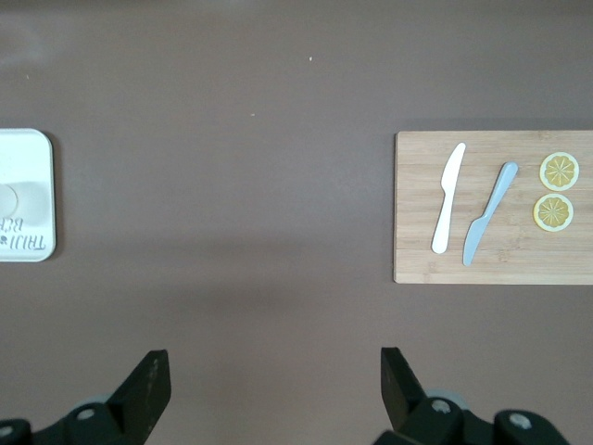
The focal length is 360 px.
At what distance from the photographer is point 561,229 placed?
1.808ft

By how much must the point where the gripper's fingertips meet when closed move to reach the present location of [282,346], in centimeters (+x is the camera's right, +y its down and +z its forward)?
(-1.7, 14.3, 43.1)

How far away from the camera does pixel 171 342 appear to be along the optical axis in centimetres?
60.4

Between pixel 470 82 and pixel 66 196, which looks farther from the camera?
pixel 66 196

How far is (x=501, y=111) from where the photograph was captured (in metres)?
0.558

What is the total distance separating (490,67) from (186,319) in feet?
2.085

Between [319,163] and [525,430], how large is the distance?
20.05 inches

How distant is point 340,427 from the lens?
1.957 feet

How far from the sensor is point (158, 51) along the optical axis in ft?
1.902

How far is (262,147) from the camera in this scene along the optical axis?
580 mm

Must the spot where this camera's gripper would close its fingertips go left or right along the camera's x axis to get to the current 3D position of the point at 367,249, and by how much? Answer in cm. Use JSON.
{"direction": "right", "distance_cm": 12.2}

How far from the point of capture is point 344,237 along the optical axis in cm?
58.0

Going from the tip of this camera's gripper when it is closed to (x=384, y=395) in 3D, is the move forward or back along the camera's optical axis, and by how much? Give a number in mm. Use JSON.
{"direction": "back", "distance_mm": 23}

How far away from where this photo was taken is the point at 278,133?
57.7 centimetres

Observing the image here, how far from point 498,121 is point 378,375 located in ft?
1.479

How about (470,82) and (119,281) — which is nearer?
(470,82)

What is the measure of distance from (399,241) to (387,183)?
3.73 inches

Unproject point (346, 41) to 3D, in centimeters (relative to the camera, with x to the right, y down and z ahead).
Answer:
(7.6, -28.9, 56.4)

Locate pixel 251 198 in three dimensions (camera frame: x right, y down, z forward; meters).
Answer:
(-0.077, -0.041, 0.585)

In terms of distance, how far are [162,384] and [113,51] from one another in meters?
0.615

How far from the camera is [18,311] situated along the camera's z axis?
2.016 ft

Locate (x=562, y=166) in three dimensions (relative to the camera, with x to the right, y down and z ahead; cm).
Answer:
(40.6, -8.8, 54.6)

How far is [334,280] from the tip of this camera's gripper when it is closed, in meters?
0.428

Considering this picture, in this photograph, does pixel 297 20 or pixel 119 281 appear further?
pixel 119 281

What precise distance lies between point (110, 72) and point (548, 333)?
2.722ft
